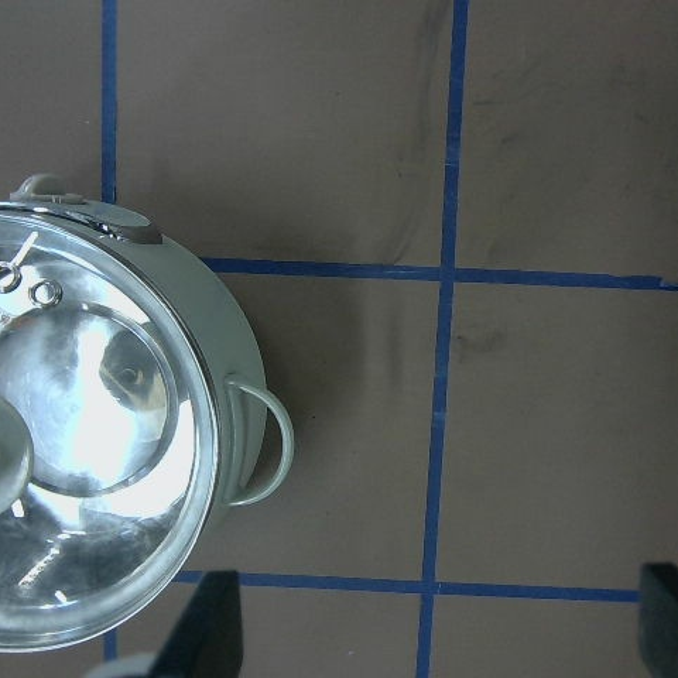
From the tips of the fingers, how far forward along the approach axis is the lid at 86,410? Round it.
Roughly 26 centimeters.
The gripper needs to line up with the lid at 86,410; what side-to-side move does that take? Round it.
Left by 21 centimeters.
